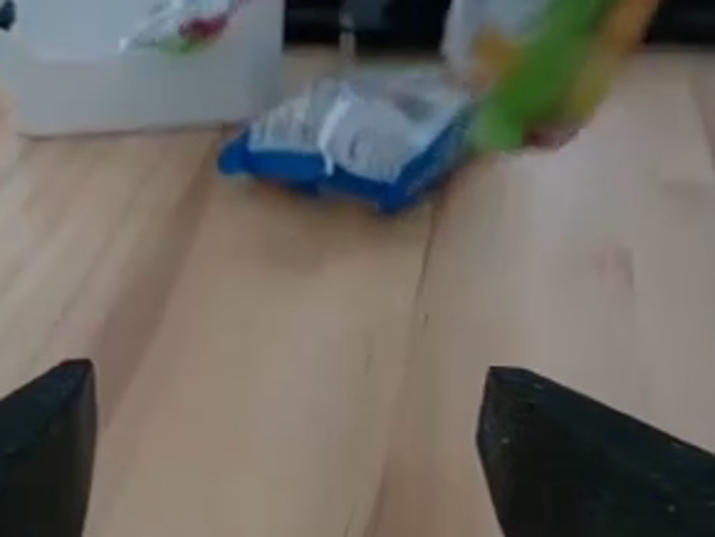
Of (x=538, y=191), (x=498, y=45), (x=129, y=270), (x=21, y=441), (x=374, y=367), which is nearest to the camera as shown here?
(x=21, y=441)

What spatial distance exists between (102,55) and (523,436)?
0.443 m

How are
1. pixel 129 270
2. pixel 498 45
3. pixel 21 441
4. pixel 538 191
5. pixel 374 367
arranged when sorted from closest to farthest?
1. pixel 21 441
2. pixel 498 45
3. pixel 374 367
4. pixel 129 270
5. pixel 538 191

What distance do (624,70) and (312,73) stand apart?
0.670 feet

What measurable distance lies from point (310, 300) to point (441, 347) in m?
0.064

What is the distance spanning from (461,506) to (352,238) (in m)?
0.164

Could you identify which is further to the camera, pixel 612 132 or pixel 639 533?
pixel 612 132

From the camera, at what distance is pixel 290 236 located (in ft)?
1.351

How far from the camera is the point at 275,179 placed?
447 mm

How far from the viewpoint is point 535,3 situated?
0.237 meters

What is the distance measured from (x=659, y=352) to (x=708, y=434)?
1.69 inches

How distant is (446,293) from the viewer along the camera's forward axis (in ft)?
1.234

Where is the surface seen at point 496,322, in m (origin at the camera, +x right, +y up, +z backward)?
(0.058, -0.023, -0.359)

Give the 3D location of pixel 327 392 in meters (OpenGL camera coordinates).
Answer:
(-0.013, -0.050, -0.326)

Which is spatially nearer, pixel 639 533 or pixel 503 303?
pixel 639 533

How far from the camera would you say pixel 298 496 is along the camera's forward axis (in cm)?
28.7

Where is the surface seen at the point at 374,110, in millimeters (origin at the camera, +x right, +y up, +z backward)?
(7, 83, -424)

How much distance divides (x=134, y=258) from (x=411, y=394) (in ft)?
0.536

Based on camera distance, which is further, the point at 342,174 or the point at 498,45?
the point at 342,174

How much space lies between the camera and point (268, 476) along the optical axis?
29.3 centimetres

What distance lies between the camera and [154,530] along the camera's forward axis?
274 millimetres

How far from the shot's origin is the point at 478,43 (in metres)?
0.253

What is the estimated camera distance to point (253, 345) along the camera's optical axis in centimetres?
34.9
